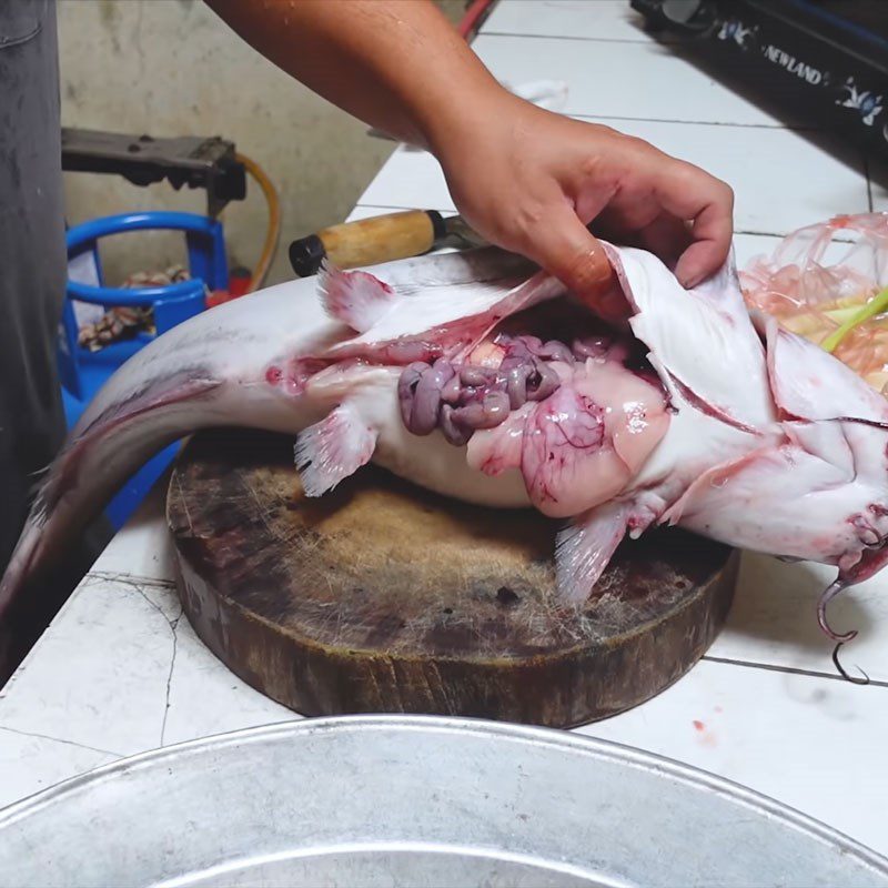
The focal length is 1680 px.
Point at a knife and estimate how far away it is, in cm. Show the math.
Position in the image: (381, 241)
Edge pixels: (290, 254), (470, 228)
Span in pixels = √((470 - 290)² + (254 - 228)²) = 182 px
Actual span ≈ 11.5 cm
Distance = focal length · actual span / span in pixels = 1680 · 11.5 / 182 = 106.2 cm
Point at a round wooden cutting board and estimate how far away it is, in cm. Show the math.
Position in the image: (421, 594)
Edge pixels: (177, 550), (705, 647)
Span in pixels = √((705 - 177)² + (647 - 550)²) = 537 px
Actual span ≈ 27.4 cm
Distance = focal length · actual span / span in pixels = 1680 · 27.4 / 537 = 85.7 cm
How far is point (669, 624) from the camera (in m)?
0.848
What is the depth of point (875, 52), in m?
1.214
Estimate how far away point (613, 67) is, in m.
1.442
